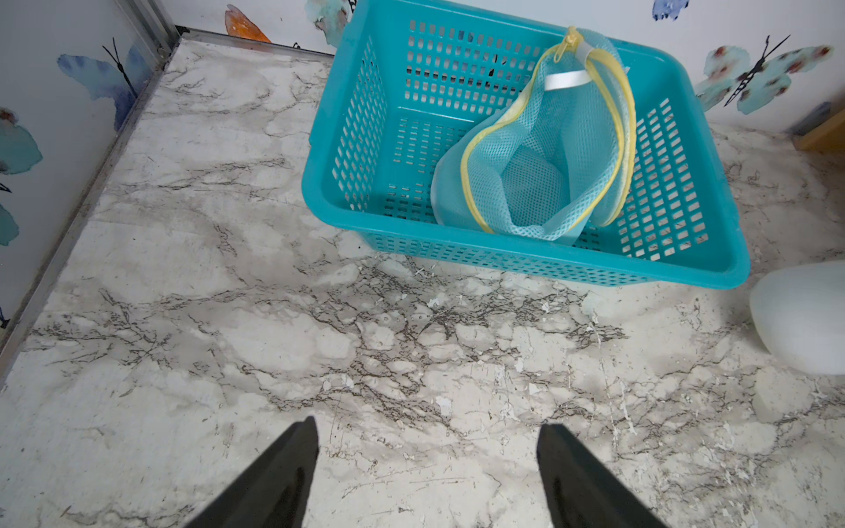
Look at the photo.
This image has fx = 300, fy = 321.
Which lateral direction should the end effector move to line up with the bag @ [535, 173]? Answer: right
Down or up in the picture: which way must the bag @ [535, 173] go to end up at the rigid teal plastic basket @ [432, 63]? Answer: up
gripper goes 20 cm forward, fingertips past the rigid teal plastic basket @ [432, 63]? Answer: No.
